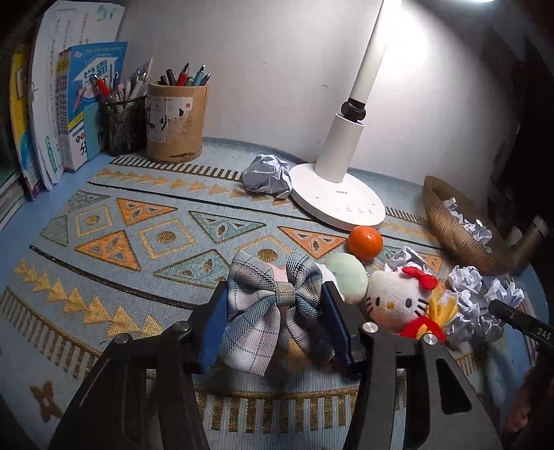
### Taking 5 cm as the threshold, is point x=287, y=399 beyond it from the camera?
Yes

